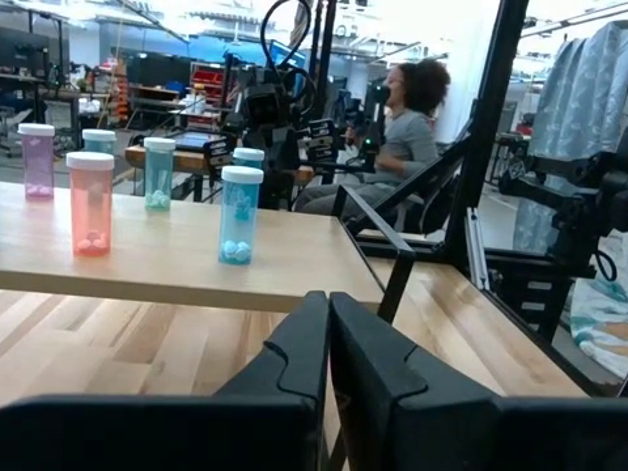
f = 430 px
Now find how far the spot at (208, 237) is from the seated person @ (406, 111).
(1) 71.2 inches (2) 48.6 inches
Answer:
1
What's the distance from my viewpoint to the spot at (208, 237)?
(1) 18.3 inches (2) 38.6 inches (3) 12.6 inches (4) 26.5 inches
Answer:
3
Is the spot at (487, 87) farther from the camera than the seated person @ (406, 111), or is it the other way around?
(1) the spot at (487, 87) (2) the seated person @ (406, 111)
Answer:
2
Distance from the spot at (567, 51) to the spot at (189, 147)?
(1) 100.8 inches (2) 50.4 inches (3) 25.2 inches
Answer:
1
